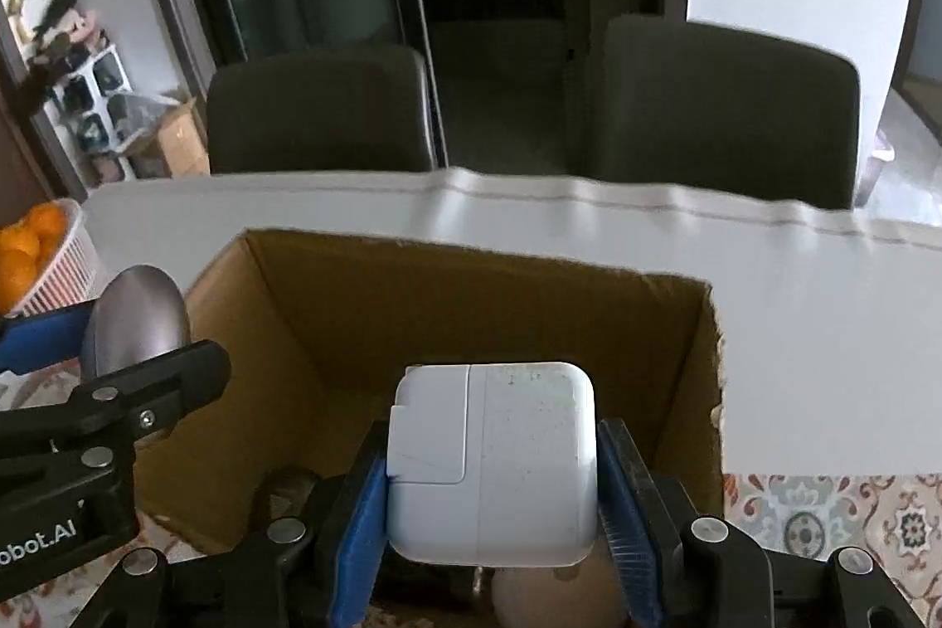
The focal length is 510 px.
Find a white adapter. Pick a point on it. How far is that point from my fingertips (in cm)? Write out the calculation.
Where the fingertips would meet: pixel (499, 442), depth ~ 12.9 cm
White adapter: pixel (490, 447), depth ~ 10.2 cm
Ahead = object depth - fingertip depth = 10.2 - 12.9 = -2.7 cm
Right of the fingertips ~ -0.2 cm
Down from the fingertips ~ -0.7 cm
Distance = sqrt(ahead**2 + right**2 + down**2) = sqrt((-2.7)**2 + (-0.2)**2 + (-0.7)**2) = 2.8 cm
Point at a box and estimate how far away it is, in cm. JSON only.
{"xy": [320, 323], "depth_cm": 28.6}
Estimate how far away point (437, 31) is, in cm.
288.8
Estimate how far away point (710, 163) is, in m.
0.611
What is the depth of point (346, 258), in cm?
23.7
